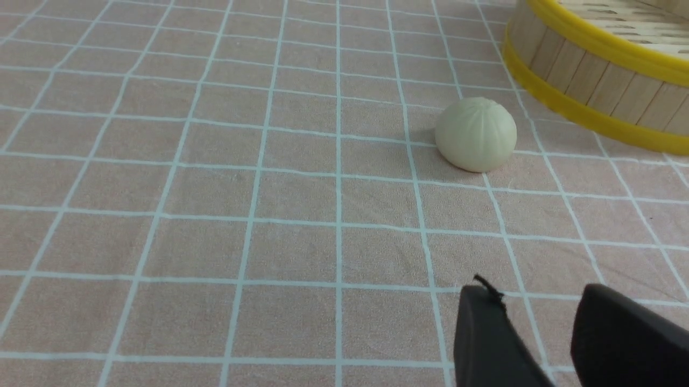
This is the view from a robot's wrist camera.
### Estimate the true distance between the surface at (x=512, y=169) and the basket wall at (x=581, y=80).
94 mm

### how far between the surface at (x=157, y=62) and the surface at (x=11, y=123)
105 mm

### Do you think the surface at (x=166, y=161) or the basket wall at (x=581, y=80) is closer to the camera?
the surface at (x=166, y=161)

